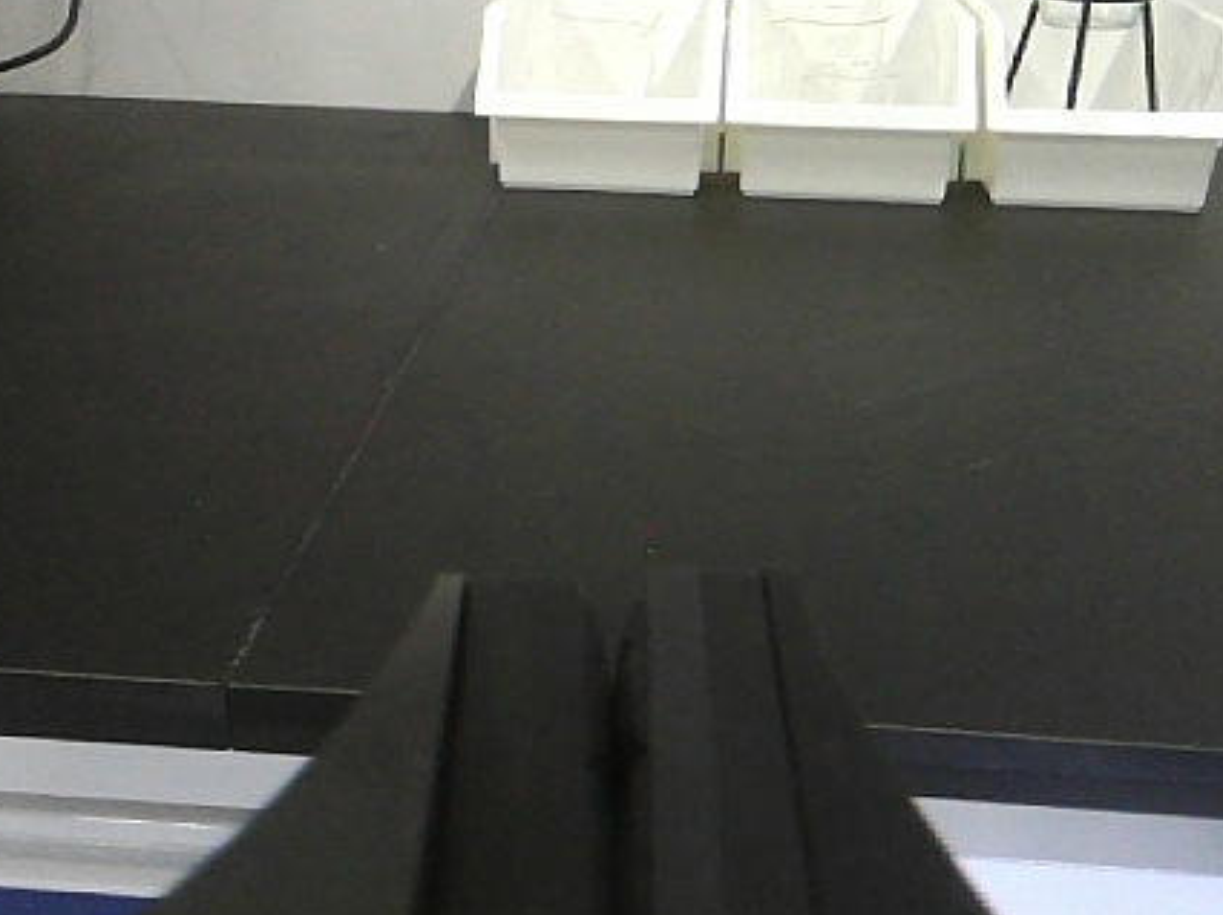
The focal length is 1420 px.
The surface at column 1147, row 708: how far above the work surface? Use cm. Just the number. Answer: 0.0
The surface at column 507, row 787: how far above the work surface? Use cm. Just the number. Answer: 20.9
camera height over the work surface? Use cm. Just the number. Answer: 27.1
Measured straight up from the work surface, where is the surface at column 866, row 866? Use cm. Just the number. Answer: 21.3
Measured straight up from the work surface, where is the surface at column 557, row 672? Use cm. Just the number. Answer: 20.9
